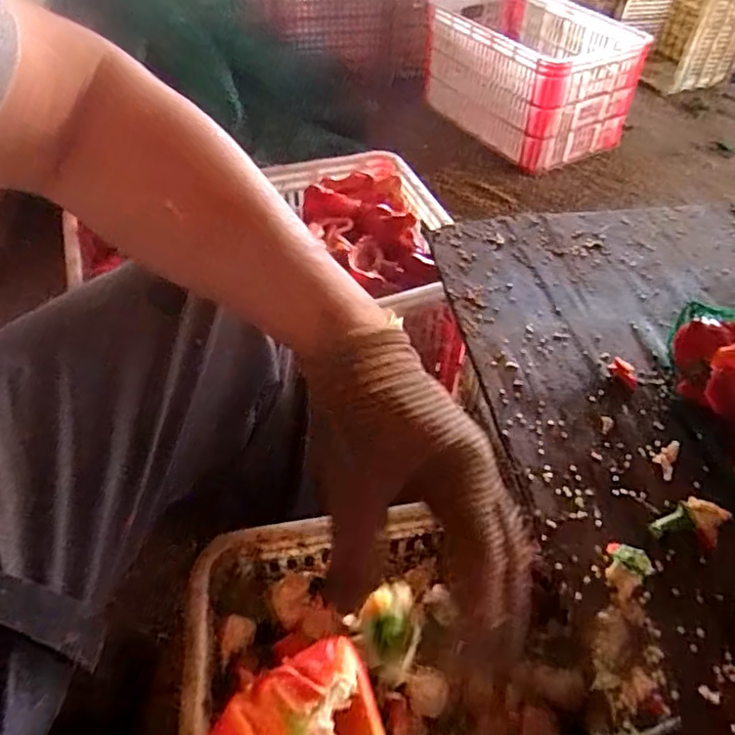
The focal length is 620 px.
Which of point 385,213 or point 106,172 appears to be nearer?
point 106,172

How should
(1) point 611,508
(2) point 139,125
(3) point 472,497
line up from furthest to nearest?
(1) point 611,508 > (2) point 139,125 > (3) point 472,497

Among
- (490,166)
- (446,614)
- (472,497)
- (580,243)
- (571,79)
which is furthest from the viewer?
(490,166)

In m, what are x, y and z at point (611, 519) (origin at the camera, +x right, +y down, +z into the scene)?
(0.195, 0.121, 0.496)

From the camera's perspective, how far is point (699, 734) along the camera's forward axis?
15.84 inches

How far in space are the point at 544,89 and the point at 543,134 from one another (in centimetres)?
11.1

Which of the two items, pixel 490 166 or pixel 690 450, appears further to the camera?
pixel 490 166

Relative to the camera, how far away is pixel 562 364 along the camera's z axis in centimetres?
60.5

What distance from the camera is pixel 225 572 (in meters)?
0.581

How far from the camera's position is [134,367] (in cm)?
51.2

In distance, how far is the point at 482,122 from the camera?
151.7 cm

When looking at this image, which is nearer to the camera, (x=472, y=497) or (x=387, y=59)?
(x=472, y=497)

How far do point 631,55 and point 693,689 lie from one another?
137.0cm

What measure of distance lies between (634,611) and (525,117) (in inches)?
48.28

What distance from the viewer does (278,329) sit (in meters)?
0.345

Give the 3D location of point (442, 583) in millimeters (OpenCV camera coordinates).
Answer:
(73, 206, 609)

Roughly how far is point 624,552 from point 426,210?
22.53 inches

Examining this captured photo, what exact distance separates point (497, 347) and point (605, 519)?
0.194 meters

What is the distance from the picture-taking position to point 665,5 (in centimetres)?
179.9

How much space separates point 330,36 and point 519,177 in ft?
2.185

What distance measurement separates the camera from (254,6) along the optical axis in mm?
1508

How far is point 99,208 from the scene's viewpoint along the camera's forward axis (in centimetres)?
36.7

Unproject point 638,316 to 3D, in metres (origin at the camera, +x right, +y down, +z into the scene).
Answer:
(0.293, -0.056, 0.649)
